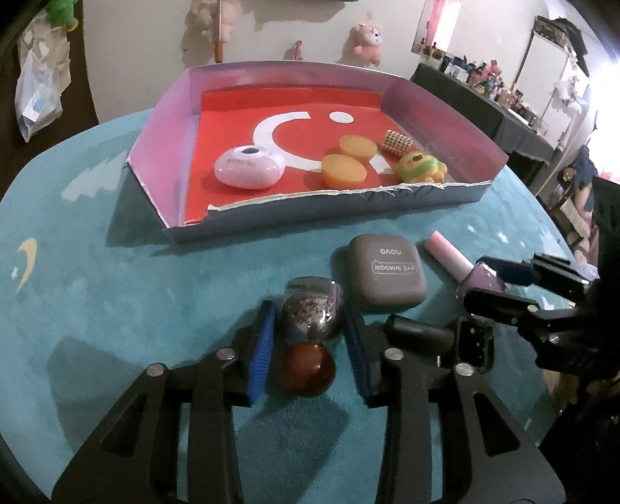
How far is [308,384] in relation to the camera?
0.292 feet

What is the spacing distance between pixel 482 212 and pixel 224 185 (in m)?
0.27

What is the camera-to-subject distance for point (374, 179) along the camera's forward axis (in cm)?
20.9

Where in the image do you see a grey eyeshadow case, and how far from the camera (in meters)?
[386, 277], 0.129 meters

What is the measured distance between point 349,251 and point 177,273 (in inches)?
4.22

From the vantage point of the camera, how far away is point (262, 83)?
251 mm

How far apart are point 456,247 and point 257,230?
0.532ft

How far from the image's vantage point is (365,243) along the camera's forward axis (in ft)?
0.47

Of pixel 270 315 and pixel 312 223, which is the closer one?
pixel 270 315

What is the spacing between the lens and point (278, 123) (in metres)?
0.25

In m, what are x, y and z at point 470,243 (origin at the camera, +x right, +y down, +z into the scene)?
(0.149, -0.004, 0.182)

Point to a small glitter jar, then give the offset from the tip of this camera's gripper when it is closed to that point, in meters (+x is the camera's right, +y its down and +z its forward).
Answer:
[310, 314], offset (0.001, -0.005, -0.028)

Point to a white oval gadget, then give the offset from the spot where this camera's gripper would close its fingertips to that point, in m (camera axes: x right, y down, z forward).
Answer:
[248,169], offset (-0.040, -0.088, 0.024)

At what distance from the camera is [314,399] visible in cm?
10.3

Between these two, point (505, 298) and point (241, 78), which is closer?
point (505, 298)

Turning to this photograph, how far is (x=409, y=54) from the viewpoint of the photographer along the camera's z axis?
0.98m

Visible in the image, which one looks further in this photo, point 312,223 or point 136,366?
point 312,223

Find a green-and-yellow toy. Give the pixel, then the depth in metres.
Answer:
(421, 167), 0.179 metres

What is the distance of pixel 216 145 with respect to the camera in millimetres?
210

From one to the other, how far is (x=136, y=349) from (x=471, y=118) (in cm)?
138.2

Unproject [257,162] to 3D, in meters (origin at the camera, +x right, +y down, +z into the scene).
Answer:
(-0.035, -0.059, 0.156)
